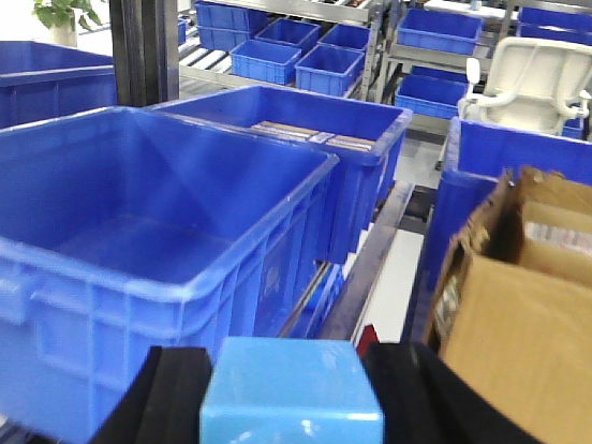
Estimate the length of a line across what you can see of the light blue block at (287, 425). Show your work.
Actual size ≈ 3.0 cm
Endpoints: (200, 425), (383, 425)
Size in pixels = 383 - 200 = 183 px
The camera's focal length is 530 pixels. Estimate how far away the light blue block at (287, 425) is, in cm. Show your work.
Distance = focal length * actual size / size in pixels = 530 * 3.0 / 183 = 8.7 cm
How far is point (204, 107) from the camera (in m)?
0.944
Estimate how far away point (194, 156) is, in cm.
74.0
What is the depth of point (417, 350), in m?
0.110
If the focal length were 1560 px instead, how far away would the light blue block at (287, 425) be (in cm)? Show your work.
Distance = focal length * actual size / size in pixels = 1560 * 3.0 / 183 = 25.6 cm
